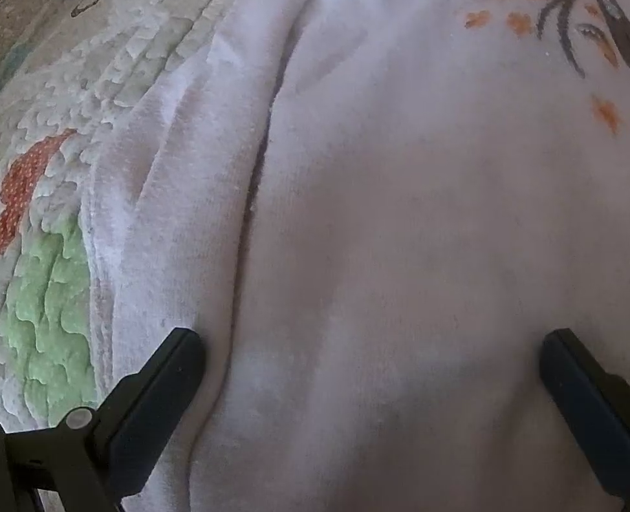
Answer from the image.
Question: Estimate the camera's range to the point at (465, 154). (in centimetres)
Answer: 13.6 centimetres

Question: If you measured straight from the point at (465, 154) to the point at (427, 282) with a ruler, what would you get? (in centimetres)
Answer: 5.4 centimetres

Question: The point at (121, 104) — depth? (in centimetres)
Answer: 22.2 centimetres

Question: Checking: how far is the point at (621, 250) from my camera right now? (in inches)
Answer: 4.0 inches

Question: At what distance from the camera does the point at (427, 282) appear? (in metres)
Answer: 0.118 metres

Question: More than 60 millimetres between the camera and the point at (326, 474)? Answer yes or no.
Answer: yes

